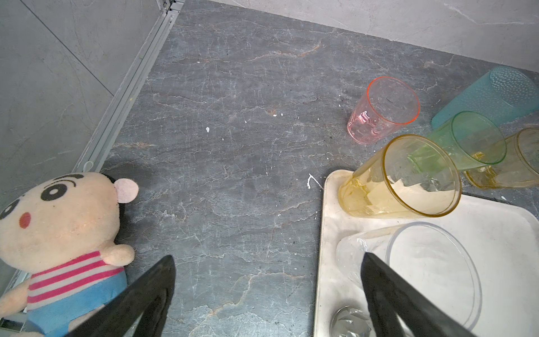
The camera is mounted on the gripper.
Tell the distance of the fingers tips to the plush toy. Roughly is fine.
10 inches
